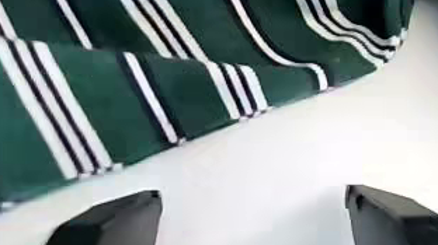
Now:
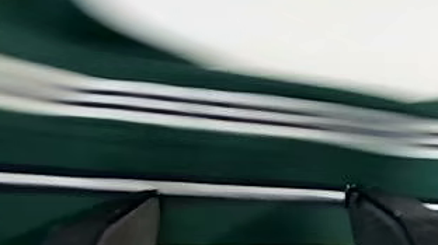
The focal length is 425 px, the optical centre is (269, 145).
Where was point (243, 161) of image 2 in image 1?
moved
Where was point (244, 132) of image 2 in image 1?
moved
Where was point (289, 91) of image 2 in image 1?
moved
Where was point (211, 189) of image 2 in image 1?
moved
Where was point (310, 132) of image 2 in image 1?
moved
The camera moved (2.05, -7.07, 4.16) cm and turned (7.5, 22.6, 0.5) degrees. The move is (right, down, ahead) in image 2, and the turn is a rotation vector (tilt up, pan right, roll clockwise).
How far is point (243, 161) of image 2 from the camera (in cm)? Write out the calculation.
Same point in image 1: it moved, so can't triangulate
Depth by eye ≈ 11.7 cm
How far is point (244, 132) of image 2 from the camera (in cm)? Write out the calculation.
Same point in image 1: it moved, so can't triangulate
Depth by eye ≈ 12.2 cm
